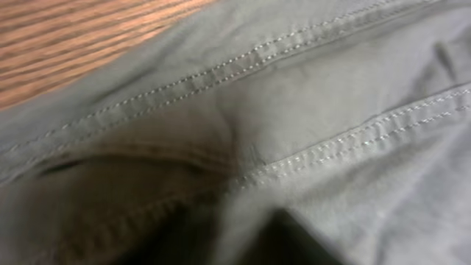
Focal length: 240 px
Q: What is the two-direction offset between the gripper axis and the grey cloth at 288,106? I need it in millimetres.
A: The alignment correction needed for the grey cloth at 288,106 in the gripper frame is 27 millimetres to the right and 32 millimetres up.
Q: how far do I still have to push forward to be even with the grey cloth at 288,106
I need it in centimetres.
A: About 4.3 centimetres.
